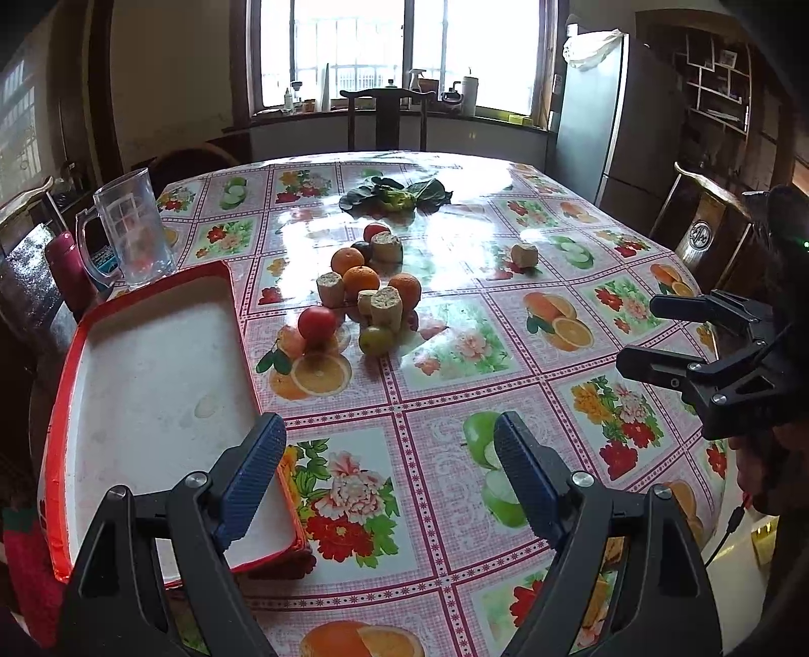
**After flipping this image so left swaps with right, is the fridge near (605, 131) on the right or left?**
left

**Would the fridge near (605, 131) sit on the left once the photo is rotated through 180 degrees?**
yes

